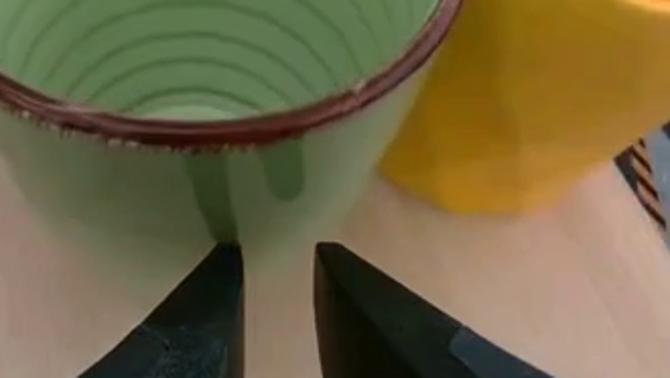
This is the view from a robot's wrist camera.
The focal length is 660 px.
distance camera to the spot at pixel [226, 334] (mm) ... 73
deeper of the spot at pixel [587, 61] and the spot at pixel [453, 124] ... spot at pixel [453, 124]
the spot at pixel [565, 350] distance to camera (mm) ... 187
camera range to the spot at pixel [232, 297] (mm) ... 84
proximity winner the spot at pixel [490, 175] vs the spot at pixel [197, 253] ... spot at pixel [197, 253]
range the spot at pixel [490, 175] to the spot at pixel [197, 253] (mm) ... 90
the spot at pixel [565, 350] to the spot at pixel [232, 297] straight line (mm) ... 128
